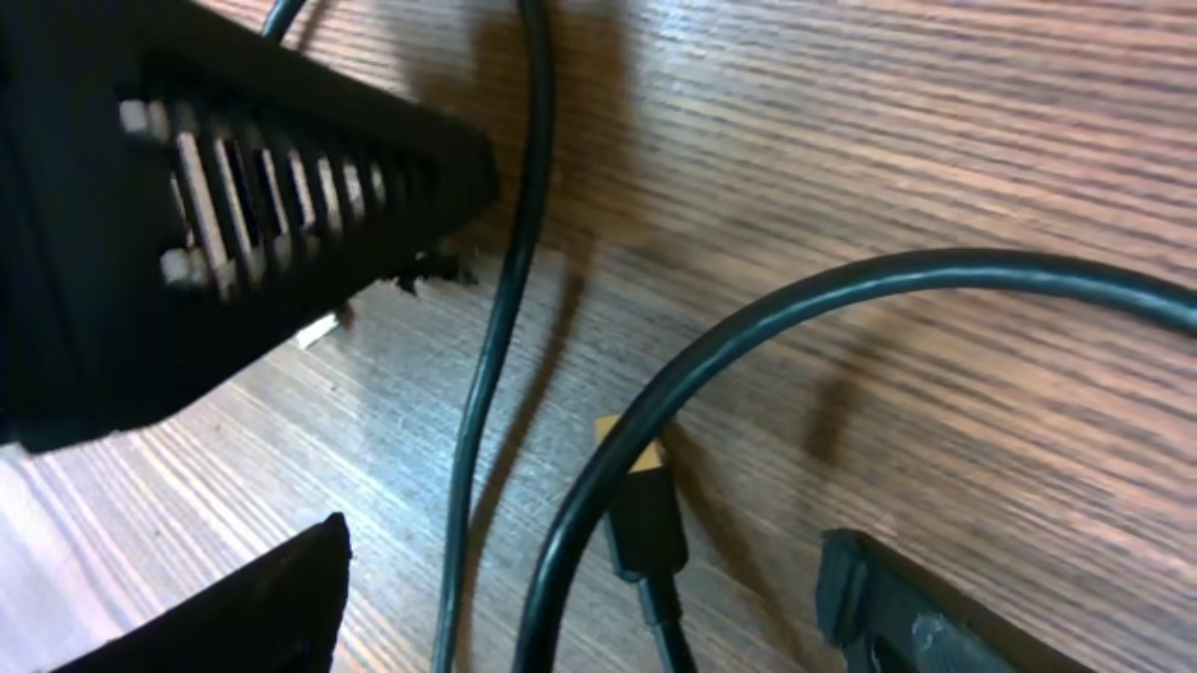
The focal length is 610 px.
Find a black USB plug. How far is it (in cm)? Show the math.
Pixel: (646, 533)
Endpoints: (614, 568), (686, 553)
Span in the image = sqrt((686 - 614)^2 + (568 - 553)^2) = 74 px
Real span ≈ 1.4 cm
Depth = focal length * real span / span in the image = 610 * 1.4 / 74 = 11.5 cm
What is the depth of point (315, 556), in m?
0.083
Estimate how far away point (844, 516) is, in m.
0.110
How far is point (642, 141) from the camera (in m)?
0.124
